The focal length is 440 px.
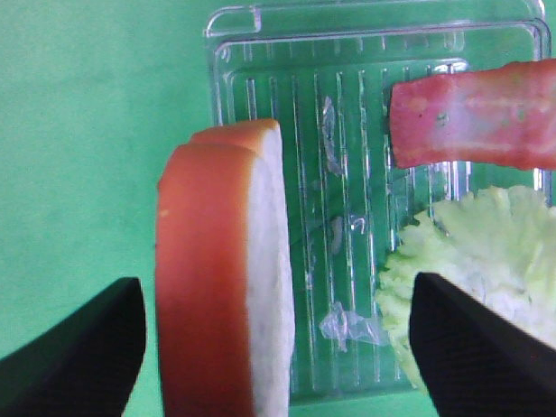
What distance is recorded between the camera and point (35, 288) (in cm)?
21.9

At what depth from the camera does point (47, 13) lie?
20.0 centimetres

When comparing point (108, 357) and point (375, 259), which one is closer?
point (108, 357)

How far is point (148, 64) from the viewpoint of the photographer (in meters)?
0.207

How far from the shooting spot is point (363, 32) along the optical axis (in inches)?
8.42

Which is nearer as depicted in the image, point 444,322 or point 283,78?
point 444,322

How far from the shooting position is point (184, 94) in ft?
0.691

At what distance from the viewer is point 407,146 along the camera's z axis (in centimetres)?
22.2

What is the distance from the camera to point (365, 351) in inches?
9.48

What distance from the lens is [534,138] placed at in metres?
0.183

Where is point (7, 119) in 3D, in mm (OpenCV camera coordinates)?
(-125, -41, 205)

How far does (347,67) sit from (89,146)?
0.424ft

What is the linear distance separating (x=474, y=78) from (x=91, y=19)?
0.180 metres

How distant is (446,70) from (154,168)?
5.95 inches

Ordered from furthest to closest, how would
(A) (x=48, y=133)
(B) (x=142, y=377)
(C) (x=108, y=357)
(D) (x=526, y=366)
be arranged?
(B) (x=142, y=377) > (A) (x=48, y=133) > (C) (x=108, y=357) > (D) (x=526, y=366)

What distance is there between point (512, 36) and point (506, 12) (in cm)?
1.2

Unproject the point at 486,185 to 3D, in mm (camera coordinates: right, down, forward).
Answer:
(106, -12, 228)

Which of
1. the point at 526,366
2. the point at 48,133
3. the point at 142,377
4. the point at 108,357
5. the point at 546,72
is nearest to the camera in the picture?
the point at 526,366

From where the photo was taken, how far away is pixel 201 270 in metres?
0.090

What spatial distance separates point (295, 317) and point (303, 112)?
0.345 feet

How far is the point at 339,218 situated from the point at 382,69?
7.7cm

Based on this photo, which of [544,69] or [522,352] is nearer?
[522,352]

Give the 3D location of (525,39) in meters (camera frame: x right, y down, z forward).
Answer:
(0.124, -0.085, 0.222)
